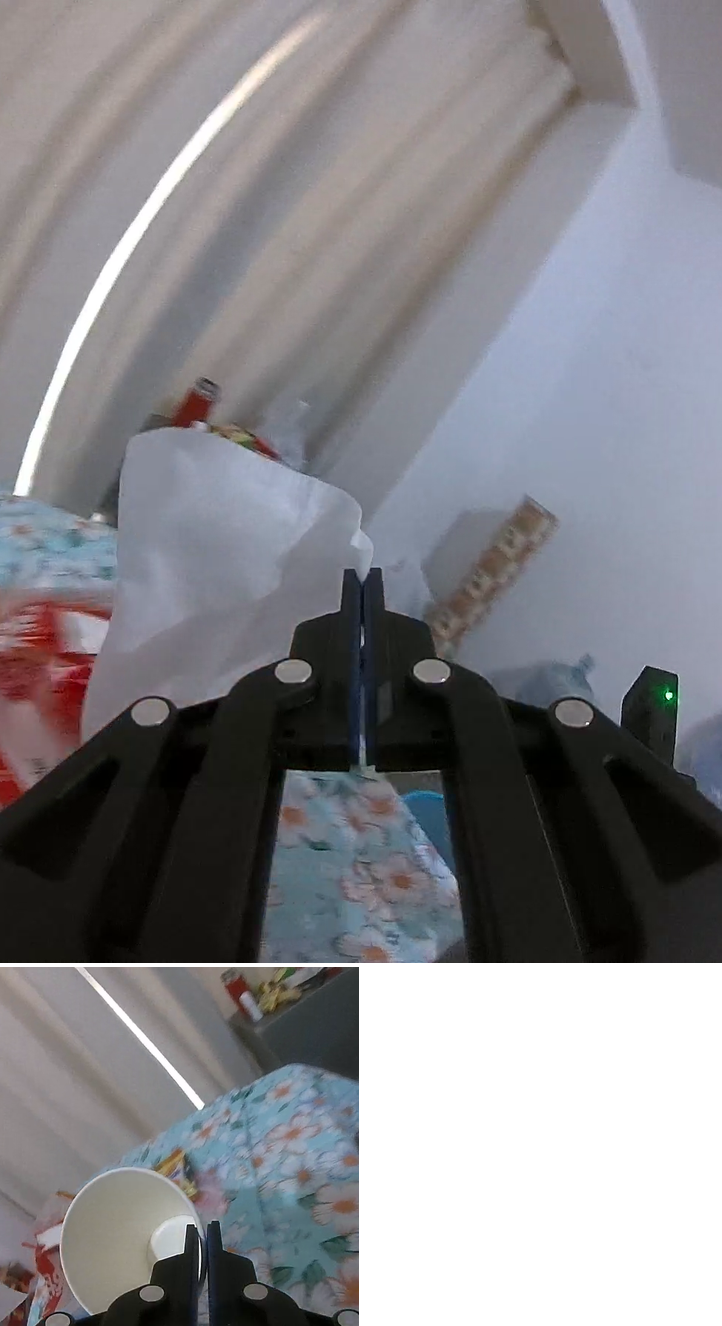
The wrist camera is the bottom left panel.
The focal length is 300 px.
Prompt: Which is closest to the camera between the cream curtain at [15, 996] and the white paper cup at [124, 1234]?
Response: The white paper cup.

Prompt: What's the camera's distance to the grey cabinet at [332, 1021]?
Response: About 0.90 m.

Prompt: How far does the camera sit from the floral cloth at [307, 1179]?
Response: About 0.32 m.

